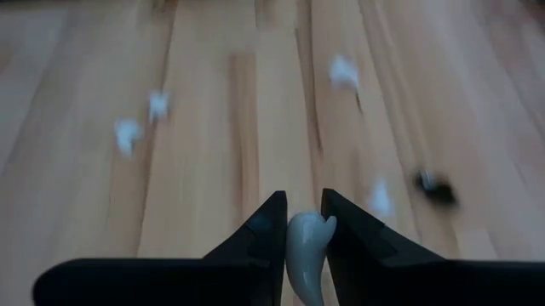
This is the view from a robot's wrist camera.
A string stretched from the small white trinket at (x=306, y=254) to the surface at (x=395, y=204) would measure 14.4 cm.
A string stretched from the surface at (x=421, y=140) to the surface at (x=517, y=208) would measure 8.0 cm.
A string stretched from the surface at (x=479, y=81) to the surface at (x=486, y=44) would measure 4.8 cm.
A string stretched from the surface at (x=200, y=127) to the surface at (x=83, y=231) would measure 12.5 cm.
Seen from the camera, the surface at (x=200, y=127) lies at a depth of 25.1 cm.
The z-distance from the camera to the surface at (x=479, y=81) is 24.9 cm.
